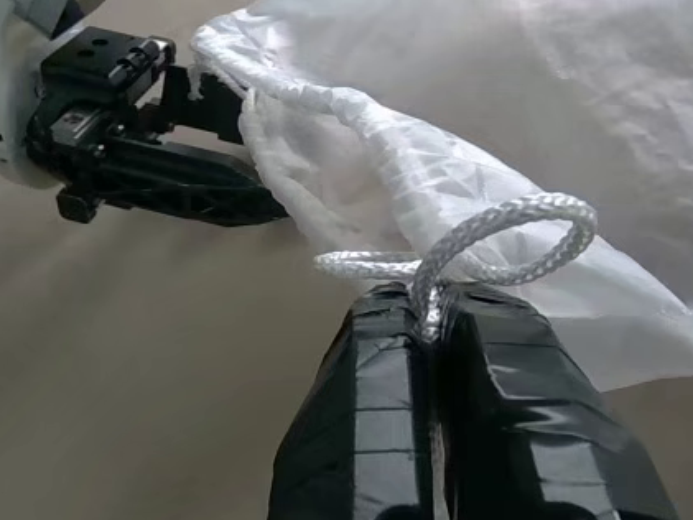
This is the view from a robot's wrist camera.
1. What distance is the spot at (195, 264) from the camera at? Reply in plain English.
The camera sees the spot at (195, 264) at a depth of 9.9 in.
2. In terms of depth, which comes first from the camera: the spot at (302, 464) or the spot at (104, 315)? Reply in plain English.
Of the spot at (302, 464) and the spot at (104, 315), the camera is closer to the spot at (302, 464).
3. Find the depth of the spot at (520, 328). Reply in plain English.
From the viewpoint of this photo, the spot at (520, 328) is 2.9 in away.
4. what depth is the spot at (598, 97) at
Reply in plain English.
The photo places the spot at (598, 97) at a depth of 5.8 in.
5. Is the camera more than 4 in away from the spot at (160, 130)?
Yep
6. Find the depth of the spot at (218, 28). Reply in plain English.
The camera's distance to the spot at (218, 28) comes out to 8.4 in.
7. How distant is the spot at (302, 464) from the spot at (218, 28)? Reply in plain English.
Between the spot at (218, 28) and the spot at (302, 464), the distance is 7.3 in.
